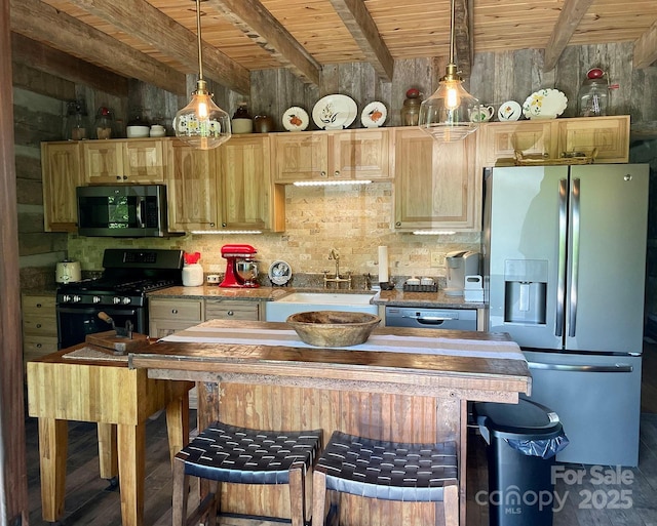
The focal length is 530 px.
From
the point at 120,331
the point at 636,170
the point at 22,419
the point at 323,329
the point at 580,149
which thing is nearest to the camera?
the point at 22,419

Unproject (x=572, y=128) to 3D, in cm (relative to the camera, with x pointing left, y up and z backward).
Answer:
(-171, 94, -370)

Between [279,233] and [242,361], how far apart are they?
2.58m

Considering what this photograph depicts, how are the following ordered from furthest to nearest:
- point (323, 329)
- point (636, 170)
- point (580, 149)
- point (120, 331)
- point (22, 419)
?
point (580, 149) → point (636, 170) → point (120, 331) → point (323, 329) → point (22, 419)

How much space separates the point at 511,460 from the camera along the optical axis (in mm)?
2324

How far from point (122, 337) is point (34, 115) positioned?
2987 mm

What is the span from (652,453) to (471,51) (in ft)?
9.72

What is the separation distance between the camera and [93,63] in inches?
163

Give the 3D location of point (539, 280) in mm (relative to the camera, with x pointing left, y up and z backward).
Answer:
(-1302, -108, -3262)

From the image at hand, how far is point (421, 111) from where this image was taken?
7.91 feet

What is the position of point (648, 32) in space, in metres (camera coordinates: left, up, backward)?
(-2.16, 1.56, -3.57)

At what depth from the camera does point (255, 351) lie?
2164mm

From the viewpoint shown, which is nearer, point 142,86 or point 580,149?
point 580,149

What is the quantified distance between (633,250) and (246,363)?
8.02 feet

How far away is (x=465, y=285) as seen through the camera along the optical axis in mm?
3688

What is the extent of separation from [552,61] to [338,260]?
219 centimetres

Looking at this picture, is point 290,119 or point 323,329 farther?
point 290,119

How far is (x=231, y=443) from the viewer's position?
6.82 ft

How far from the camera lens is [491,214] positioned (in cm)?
335

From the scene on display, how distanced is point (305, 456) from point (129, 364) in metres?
0.81

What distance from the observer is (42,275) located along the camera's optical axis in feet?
15.6

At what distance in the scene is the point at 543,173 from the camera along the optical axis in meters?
3.21

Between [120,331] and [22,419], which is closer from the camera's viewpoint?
[22,419]
